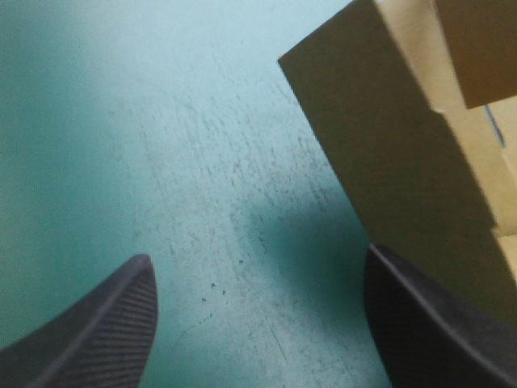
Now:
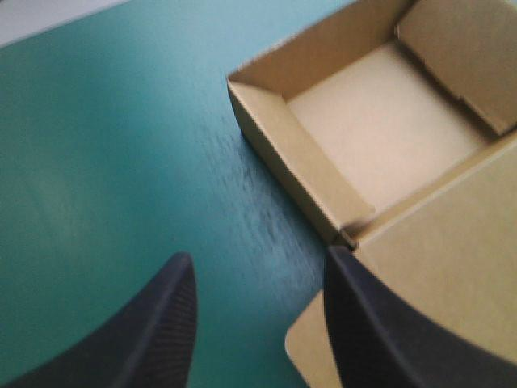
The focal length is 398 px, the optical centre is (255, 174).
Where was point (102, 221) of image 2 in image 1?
[40, 200]
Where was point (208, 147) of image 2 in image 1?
[192, 128]
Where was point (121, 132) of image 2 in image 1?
[81, 96]
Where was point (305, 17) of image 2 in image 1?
[309, 12]
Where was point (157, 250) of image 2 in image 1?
[113, 245]
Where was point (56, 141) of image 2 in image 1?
out of view
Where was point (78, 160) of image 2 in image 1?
[18, 120]
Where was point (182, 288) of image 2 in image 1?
on the gripper
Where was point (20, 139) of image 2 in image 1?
out of view
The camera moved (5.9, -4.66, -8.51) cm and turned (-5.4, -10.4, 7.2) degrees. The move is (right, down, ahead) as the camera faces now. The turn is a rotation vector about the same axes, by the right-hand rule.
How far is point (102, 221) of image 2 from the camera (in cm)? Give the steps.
Match in image 1: (40, 200)
Lens distortion: small
Corrected for the turn = (40, 200) rotated by (5.4, 10.4, -7.2) degrees = (129, 182)
Disparity in y = 182 - 221 = -39 px
Pixels from centre = 182 - 174 = 8 px
Depth = (focal length × move down - pixels from centre × move ahead) / disparity = (398 × (-4.66) - 8 × (-8.51)) / (-39) = (-1854.68 - (-68.08)) / (-39) = -1786.6 / (-39) = 45.8 cm
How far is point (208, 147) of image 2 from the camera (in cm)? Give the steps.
Match in image 1: (192, 128)
Lens distortion: small
Corrected for the turn = (192, 128) rotated by (5.4, 10.4, -7.2) degrees = (257, 94)
Disparity in y = 94 - 147 = -53 px
Pixels from centre = 94 - 174 = -80 px
Depth = (focal length × move down - pixels from centre × move ahead) / disparity = (398 × (-4.66) - (-80) × (-8.51)) / (-53) = (-1854.68 - 680.8) / (-53) = -2535.48 / (-53) = 47.8 cm
